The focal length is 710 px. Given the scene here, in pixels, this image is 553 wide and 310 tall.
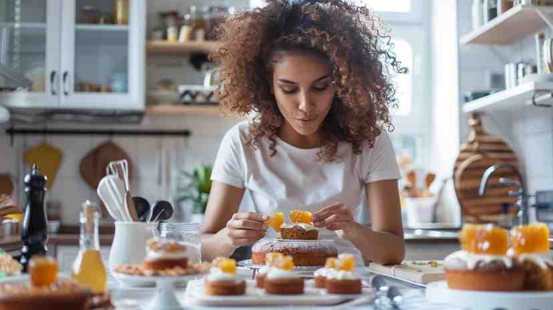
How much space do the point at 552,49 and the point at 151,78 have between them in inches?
85.0

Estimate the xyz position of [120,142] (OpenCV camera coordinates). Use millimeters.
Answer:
(-879, -70, 4016)

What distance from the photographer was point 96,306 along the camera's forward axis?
0.95 metres

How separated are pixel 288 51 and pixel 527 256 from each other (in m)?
1.06

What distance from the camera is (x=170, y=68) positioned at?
4043mm

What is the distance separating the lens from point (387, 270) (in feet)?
5.41

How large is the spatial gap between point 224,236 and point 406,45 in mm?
2781

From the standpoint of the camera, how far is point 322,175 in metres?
2.07

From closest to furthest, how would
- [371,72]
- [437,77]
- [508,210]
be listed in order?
[371,72] < [508,210] < [437,77]

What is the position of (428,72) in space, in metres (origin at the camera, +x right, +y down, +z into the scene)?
(0.91, -0.49, 4.25)

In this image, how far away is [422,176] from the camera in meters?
4.10

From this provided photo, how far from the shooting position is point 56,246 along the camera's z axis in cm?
329

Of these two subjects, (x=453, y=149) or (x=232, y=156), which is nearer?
(x=232, y=156)

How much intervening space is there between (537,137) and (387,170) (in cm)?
170

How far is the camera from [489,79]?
12.4ft

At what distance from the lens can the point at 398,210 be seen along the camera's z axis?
2031 mm

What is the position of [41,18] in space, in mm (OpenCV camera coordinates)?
(-1242, -720, 3760)

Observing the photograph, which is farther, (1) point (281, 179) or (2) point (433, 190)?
(2) point (433, 190)

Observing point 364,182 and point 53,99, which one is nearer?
point 364,182

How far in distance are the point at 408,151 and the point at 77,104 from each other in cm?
191

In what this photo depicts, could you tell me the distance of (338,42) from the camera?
1.97 meters

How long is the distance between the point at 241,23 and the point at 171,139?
1973mm

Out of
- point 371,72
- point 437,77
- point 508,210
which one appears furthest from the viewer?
point 437,77
